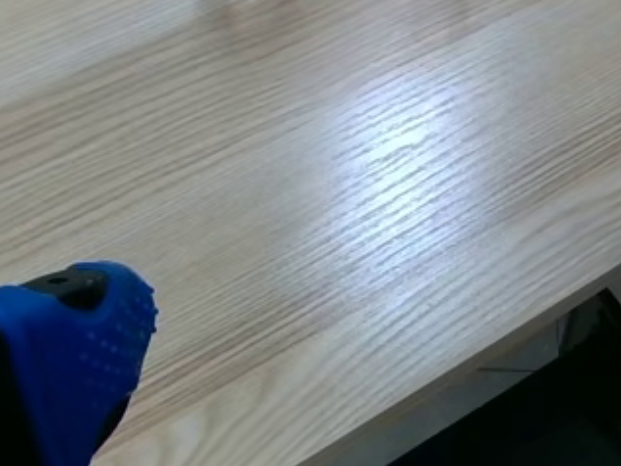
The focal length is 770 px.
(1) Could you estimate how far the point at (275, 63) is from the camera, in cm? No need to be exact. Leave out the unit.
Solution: 34
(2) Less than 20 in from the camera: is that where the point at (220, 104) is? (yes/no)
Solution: yes
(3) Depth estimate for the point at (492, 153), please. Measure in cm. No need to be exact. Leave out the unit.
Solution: 30
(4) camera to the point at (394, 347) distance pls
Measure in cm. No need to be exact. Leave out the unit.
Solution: 26
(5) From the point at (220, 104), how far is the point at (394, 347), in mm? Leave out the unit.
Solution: 131
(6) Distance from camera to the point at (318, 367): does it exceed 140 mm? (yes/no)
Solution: yes
